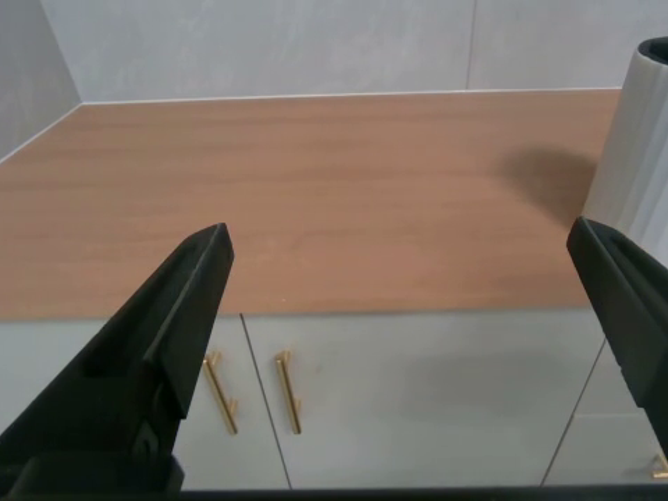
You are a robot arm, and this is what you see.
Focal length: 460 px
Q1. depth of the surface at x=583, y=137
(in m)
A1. 0.723 m.

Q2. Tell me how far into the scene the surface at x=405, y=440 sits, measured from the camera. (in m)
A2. 0.634 m.

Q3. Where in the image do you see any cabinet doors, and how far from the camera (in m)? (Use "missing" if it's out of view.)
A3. x=411, y=390, 0.549 m

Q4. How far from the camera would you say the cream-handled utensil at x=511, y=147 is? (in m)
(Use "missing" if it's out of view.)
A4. missing

